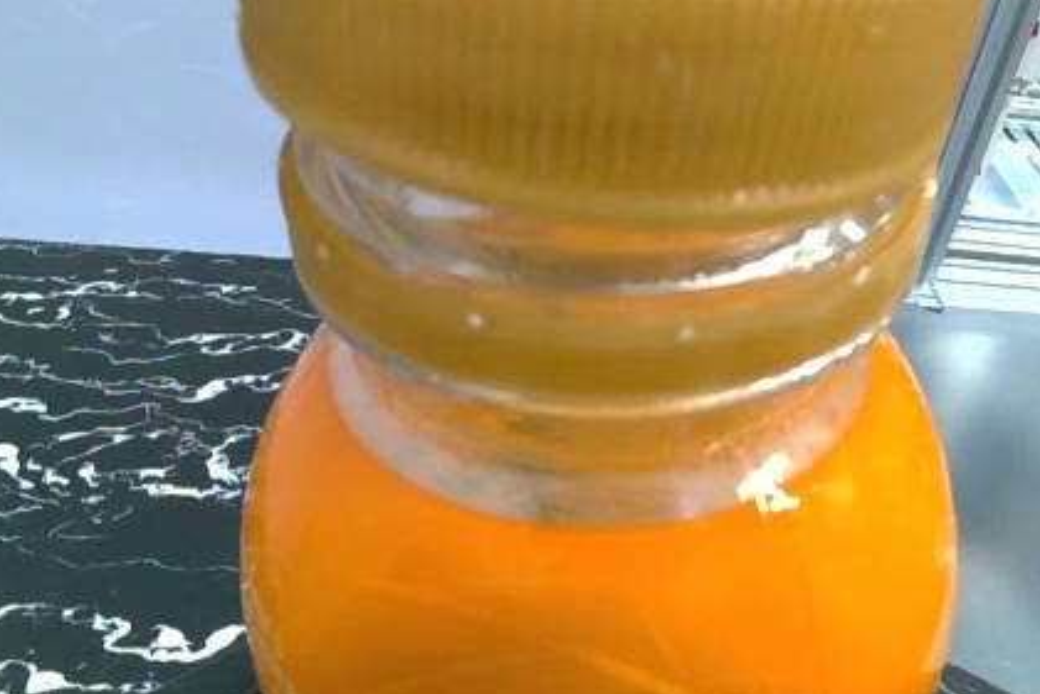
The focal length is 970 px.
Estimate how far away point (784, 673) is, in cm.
7.5
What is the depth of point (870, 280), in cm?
6.5
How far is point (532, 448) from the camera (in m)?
0.067
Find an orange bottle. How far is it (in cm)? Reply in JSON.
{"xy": [601, 527], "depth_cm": 7.0}
